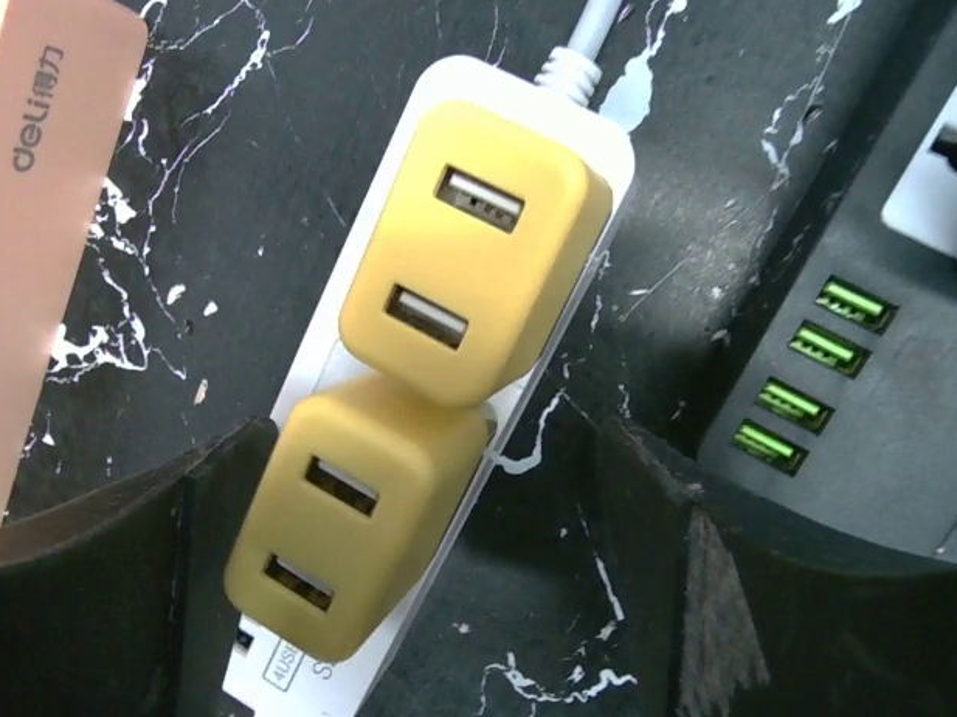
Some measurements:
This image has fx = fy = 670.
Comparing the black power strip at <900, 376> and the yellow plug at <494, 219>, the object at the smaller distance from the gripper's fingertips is the yellow plug.
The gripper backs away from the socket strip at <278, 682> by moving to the right.
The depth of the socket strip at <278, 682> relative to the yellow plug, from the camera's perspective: farther.
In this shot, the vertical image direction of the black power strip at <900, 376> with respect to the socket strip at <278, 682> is up.
